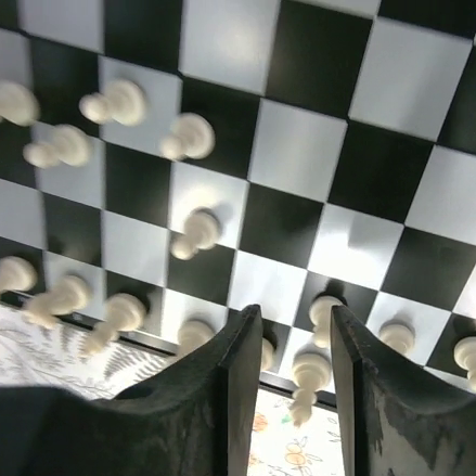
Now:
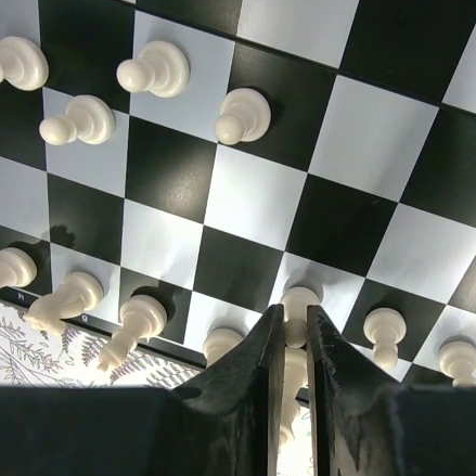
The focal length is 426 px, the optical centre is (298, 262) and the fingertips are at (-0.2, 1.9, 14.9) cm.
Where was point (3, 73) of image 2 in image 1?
out of view
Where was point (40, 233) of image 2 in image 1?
[38, 244]
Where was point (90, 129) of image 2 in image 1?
[70, 153]
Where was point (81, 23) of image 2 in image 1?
[59, 68]
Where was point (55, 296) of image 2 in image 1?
[46, 294]
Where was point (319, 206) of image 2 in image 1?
[262, 209]
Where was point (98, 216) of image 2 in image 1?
[82, 226]
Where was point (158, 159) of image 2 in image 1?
[130, 177]
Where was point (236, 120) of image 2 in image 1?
[176, 139]
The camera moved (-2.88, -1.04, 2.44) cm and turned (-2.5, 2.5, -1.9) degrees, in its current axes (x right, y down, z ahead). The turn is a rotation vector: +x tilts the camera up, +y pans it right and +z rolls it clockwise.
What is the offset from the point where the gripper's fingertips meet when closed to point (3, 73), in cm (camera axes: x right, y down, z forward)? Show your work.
Same point in image 1: out of view, so can't triangulate
Estimated depth ≈ 13.1 cm
Right of the camera ≈ -9.2 cm
Down from the camera ≈ -5.9 cm
From the fingertips = (right, down, depth) − fingertips = (-9.2, -5.9, 13.1) − (-0.2, 1.9, 14.9) = (-9.0, -7.8, -1.8) cm
If I closed now, would that point be between the fingertips? no
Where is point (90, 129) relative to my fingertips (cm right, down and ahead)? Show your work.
Same point in image 1: (70, 153)
Lens distortion: small
With the camera's turn undone = (70, 153) rotated by (2.5, -2.5, 1.9) degrees = (47, 122)
Shift in x = 47 − 90 = -43 px
Pixels from centre = 47 − 298 = -251 px
Depth = (focal length × move right − pixels from centre × move ahead) ÷ shift = (426 × (-2.88) − (-251) × 2.44) ÷ (-43) = (-1226.88 − (-612.44)) ÷ (-43) = -614.44 ÷ (-43) = 14.3 cm
Right of the camera = (x − centre x) × depth ÷ focal length = (90 − 298) × 14.3 ÷ 426 = -7.0 cm
Down from the camera = (y − centre y) × depth ÷ focal length = (129 − 262) × 14.3 ÷ 426 = -4.5 cm
From the fingertips = (right, down, depth) − fingertips = (-7.0, -4.5, 14.3) − (-0.2, 1.9, 14.9) = (-6.8, -6.4, -0.6) cm
If I closed now, would that point be between the fingertips? no
